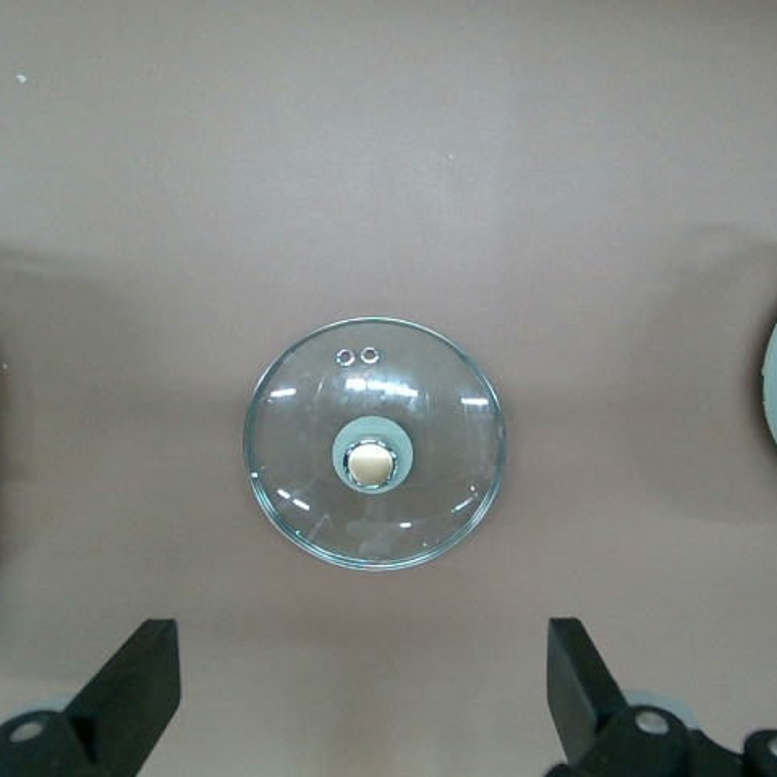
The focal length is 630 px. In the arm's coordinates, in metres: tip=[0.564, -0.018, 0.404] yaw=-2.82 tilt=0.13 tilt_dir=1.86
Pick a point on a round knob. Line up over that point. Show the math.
Round knob: at (369, 462)
Spot straight below the gripper: (395, 365)
Error right in the picture ≈ -0.022 m
Error up in the picture ≈ -0.075 m
Picture right, in the arm's axes = (cos(yaw), sin(yaw)) = (cos(-2.82), sin(-2.82)) = (-0.949, -0.316)
Picture up, in the arm's axes = (-sin(yaw), cos(yaw)) = (0.316, -0.949)
Move = error right · picture right + error up · picture up = -0.022 · (-0.949, -0.316) + (-0.075) · (0.316, -0.949) = (-0.003, 0.078) m
Goal = tip + move = (0.564, -0.018) + (-0.003, 0.078) = (0.561, 0.060) m
Length of the move = √((-0.003)² + 0.078²) = 0.078 m
Lined up before moving (within 0.02 m)? 0.078 ≥ 0.02, so no
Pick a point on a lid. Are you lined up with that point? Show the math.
Lid: at (376, 424)
Spot straight below the gripper: (395, 365)
Error right in the picture ≈ -0.017 m
Error up in the picture ≈ -0.050 m
Picture right, in the arm's axes = (cos(yaw), sin(yaw)) = (cos(-2.82), sin(-2.82)) = (-0.949, -0.316)
Picture up, in the arm's axes = (-sin(yaw), cos(yaw)) = (0.316, -0.949)
Move = error right · picture right + error up · picture up = -0.017 · (-0.949, -0.316) + (-0.050) · (0.316, -0.949) = (0.000, 0.053) m
Goal = tip + move = (0.564, -0.018) + (0.000, 0.053) = (0.564, 0.035) m
Length of the move = √(0.000² + 0.053²) = 0.053 m
Lined up (within 0.02 m)? 0.053 ≥ 0.02, so no
